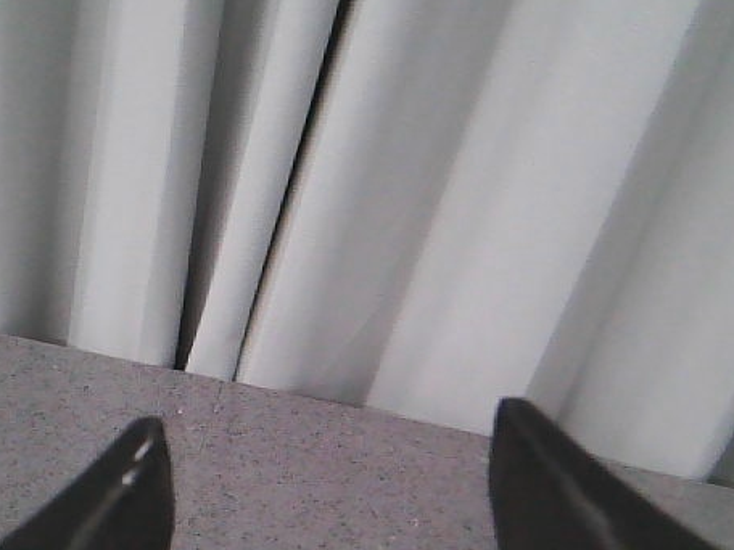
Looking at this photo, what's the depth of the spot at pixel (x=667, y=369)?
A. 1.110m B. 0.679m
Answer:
B
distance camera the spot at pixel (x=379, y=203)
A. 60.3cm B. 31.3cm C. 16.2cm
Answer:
A
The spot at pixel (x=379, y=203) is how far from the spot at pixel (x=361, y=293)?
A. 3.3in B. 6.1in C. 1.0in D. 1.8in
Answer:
A
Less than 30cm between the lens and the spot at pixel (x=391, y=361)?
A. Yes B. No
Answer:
B
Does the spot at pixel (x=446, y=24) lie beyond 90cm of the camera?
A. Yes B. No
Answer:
B
